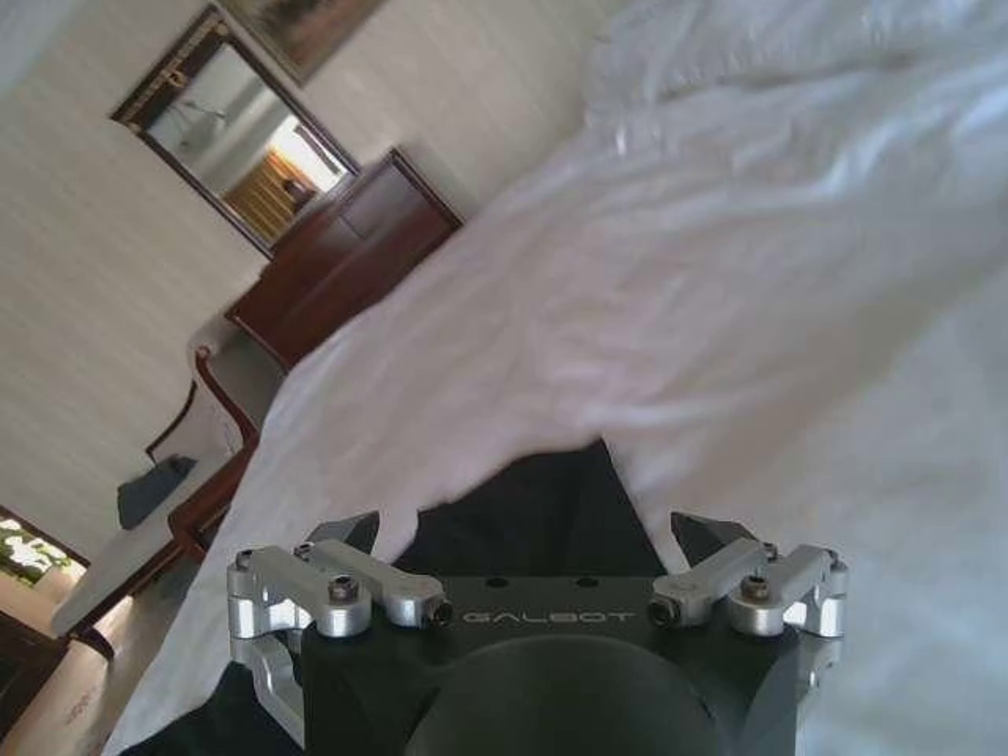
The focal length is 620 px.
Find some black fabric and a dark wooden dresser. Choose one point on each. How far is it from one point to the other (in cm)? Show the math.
Black fabric: at (142, 495), depth ≈ 333.3 cm
Dark wooden dresser: at (348, 252), depth ≈ 285.2 cm
Difference across the image ≈ 174.1 cm
Depth difference = 333.3 − 285.2 = 48.1 cm
Distance = √(difference across the image² + depth difference²) = √(174.1² + 48.1²) = 180.6 cm
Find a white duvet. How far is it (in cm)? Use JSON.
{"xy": [747, 284], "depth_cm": 45.7}
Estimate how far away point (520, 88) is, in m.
3.074
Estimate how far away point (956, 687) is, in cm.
20.2
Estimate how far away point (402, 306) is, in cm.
121.4
